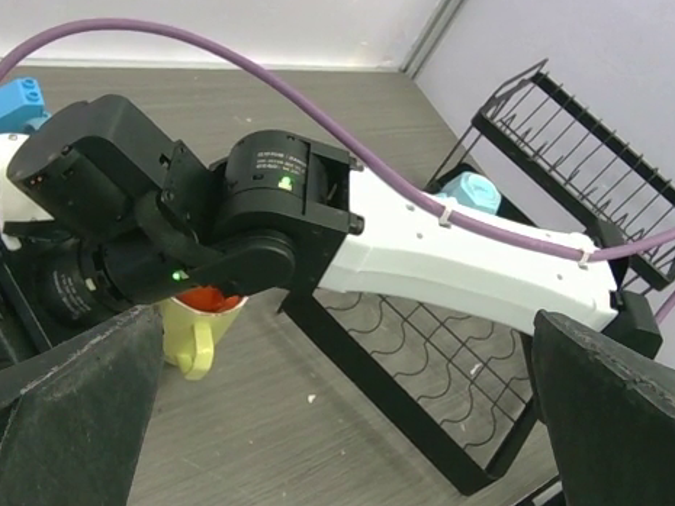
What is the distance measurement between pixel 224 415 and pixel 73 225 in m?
0.324

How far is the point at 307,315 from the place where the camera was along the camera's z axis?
0.650 meters

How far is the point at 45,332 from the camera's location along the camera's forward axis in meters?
0.373

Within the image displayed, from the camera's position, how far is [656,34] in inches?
33.27

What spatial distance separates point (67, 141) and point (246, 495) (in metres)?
0.380

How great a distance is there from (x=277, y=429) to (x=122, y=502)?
50.3 cm

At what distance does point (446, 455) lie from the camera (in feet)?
2.024

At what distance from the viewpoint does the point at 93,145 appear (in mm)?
293

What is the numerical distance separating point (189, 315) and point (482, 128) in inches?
14.35

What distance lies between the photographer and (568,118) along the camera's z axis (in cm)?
94.6

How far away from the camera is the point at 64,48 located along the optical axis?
0.811 m

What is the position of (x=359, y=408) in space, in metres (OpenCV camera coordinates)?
(0.024, 0.164, 0.667)

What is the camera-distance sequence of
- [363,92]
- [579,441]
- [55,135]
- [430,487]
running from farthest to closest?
[363,92] → [430,487] → [55,135] → [579,441]

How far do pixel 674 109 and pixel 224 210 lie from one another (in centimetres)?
76.2

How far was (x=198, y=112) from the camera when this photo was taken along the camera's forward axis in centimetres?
84.4

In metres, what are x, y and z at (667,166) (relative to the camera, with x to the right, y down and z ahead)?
(0.466, -0.123, 0.866)

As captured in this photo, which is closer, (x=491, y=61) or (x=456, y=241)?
(x=456, y=241)

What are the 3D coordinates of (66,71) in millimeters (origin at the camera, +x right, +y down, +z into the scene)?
(-339, -227, 789)

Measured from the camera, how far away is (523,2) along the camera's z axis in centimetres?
99.3

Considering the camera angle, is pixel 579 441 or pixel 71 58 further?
pixel 71 58

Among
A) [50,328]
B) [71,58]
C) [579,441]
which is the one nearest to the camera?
[579,441]

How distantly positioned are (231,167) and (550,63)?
0.790 m

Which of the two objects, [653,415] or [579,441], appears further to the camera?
[579,441]
